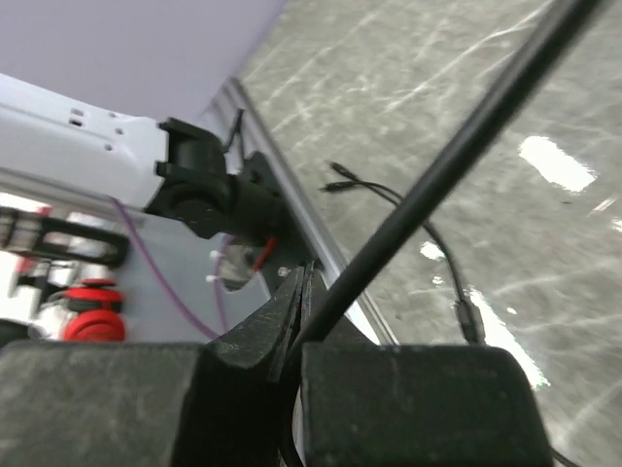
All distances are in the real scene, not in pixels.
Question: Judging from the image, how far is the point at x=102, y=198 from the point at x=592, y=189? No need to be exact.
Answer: Around 69 centimetres.

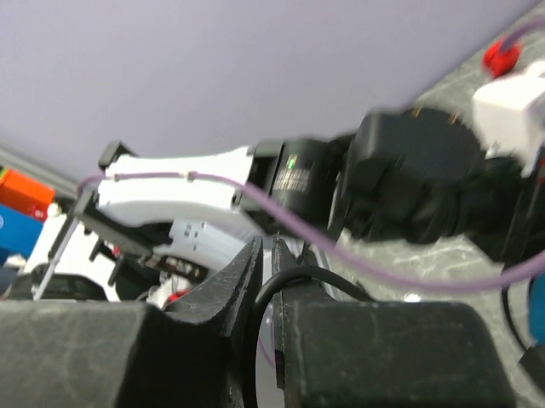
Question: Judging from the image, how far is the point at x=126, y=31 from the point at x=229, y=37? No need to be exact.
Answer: Around 17 centimetres.

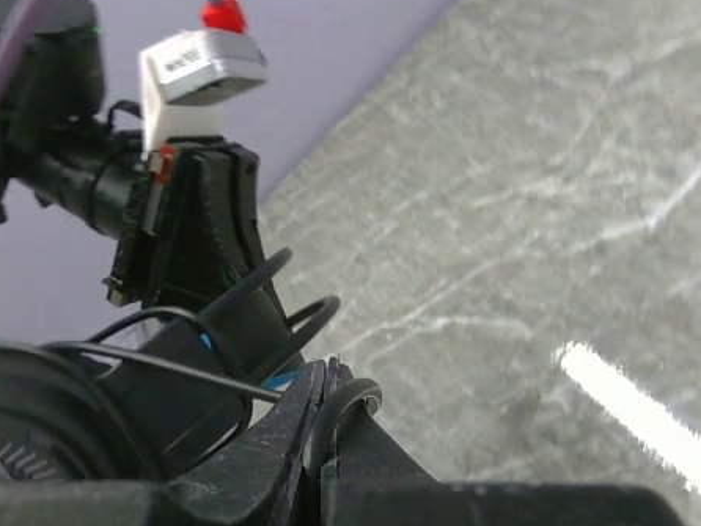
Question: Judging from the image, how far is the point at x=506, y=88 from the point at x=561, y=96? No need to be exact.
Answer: Around 7 centimetres.

